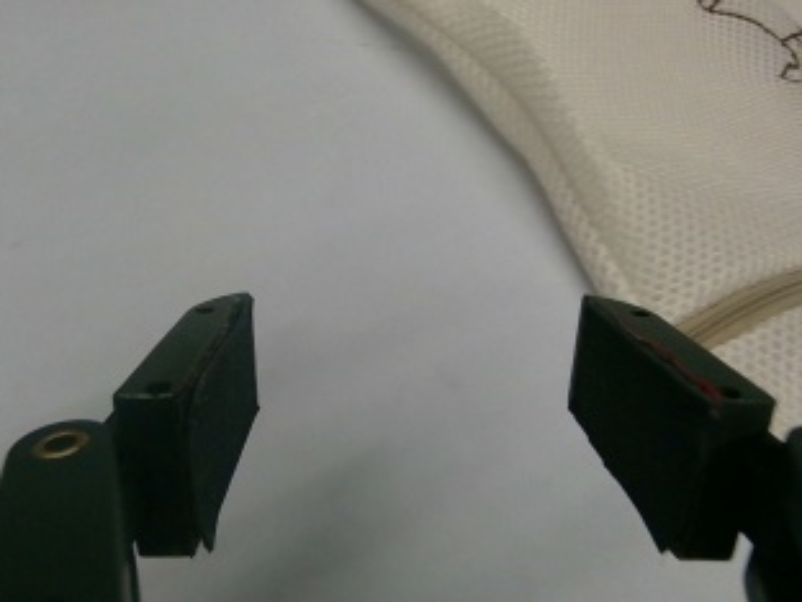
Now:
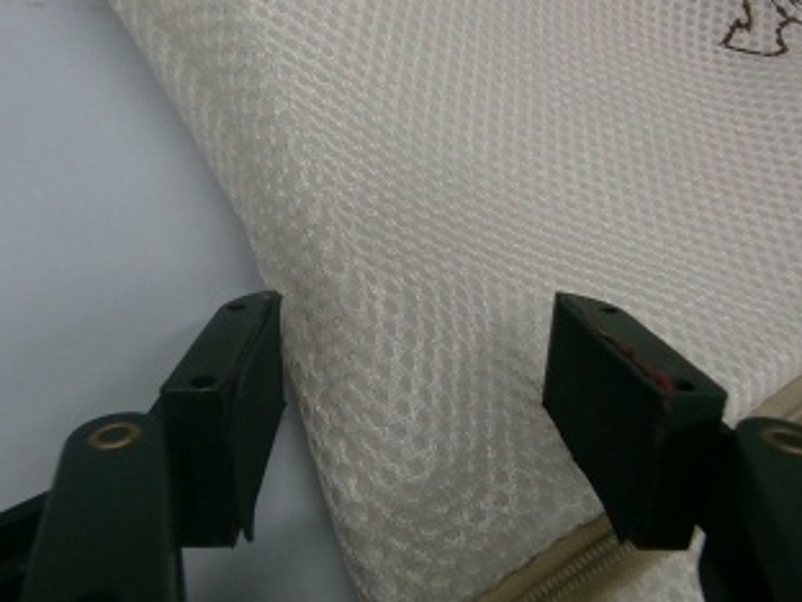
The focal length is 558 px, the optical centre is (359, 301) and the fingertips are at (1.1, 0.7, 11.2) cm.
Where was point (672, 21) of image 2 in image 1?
[743, 62]
